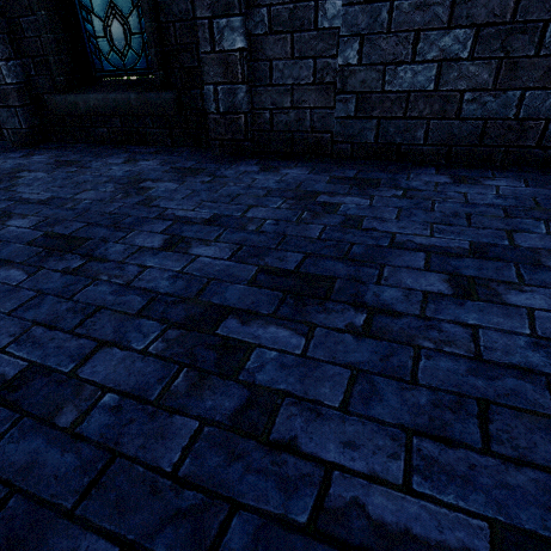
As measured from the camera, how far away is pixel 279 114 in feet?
11.6

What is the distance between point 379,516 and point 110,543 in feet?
2.09

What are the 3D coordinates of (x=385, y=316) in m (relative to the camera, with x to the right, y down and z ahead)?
(0.43, 0.17, 1.57)

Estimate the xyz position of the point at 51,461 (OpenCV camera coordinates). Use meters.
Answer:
(-0.64, 0.53, 1.01)

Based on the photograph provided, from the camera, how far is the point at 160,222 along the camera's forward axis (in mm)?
2447

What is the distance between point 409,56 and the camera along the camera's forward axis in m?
3.03

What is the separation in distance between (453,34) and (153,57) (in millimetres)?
2612

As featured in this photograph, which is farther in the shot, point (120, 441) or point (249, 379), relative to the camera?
point (249, 379)

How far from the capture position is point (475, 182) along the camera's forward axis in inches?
113

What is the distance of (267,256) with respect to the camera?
2.02m

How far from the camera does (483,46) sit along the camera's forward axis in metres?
2.87

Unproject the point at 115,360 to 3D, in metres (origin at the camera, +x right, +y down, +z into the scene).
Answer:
(-0.60, 0.32, 1.36)

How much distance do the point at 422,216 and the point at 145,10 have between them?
3.17 meters

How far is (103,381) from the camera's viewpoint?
4.15ft

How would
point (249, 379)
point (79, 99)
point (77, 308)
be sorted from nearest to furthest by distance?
point (249, 379) → point (77, 308) → point (79, 99)

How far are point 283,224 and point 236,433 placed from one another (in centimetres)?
150

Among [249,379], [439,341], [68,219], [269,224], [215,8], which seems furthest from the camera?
[215,8]

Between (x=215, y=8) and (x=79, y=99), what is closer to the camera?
(x=215, y=8)

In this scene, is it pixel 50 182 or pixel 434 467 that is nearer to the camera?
pixel 434 467

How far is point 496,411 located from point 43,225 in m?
2.69

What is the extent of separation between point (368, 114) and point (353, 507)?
3.09 m

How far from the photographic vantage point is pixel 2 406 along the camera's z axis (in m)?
1.17

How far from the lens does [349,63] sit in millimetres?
3172
